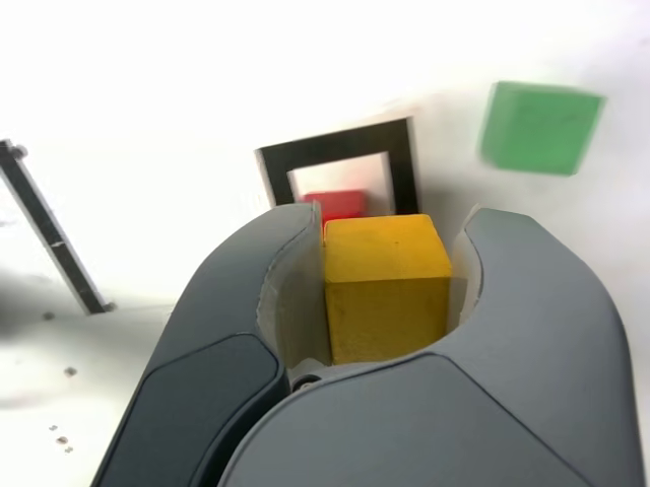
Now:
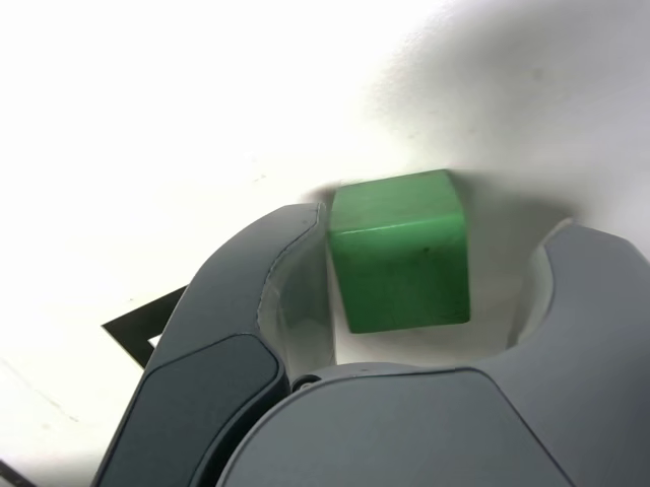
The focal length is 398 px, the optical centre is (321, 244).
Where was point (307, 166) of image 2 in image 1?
[483, 60]
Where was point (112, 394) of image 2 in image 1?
[228, 215]
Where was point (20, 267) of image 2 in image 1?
[215, 79]
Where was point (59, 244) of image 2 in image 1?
[262, 67]
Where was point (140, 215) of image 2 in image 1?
[343, 62]
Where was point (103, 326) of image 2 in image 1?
[257, 149]
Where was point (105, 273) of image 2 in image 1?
[286, 102]
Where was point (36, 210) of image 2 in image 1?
[258, 33]
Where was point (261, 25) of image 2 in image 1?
out of view
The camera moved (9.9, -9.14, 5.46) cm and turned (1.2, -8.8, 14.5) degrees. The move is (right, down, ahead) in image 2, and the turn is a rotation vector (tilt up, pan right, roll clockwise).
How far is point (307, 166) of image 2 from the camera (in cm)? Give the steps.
Match in image 1: (483, 60)
Lens distortion: small
Without the rotation = (483, 60) rotated by (-1.2, 8.8, -14.5) degrees = (501, 13)
Parallax in x = 501 - 307 = 194 px
Pixels from centre = 501 - 321 = 180 px
Depth = (focal length * move right - pixels from centre * move ahead) / parallax = (398 * 9.9 - 180 * 5.46) / 194 = (3940.2 - 982.8) / 194 = 2957.4 / 194 = 15.2 cm
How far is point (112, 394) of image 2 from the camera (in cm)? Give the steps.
Match in image 1: (228, 215)
Lens distortion: small
Without the rotation = (228, 215) rotated by (-1.2, 8.8, -14.5) degrees = (287, 240)
Parallax in x = 287 - 112 = 175 px
Pixels from centre = 287 - 321 = -34 px
Depth = (focal length * move right - pixels from centre * move ahead) / parallax = (398 * 9.9 - (-34) * 5.46) / 175 = (3940.2 - (-185.64)) / 175 = 4125.84 / 175 = 23.6 cm
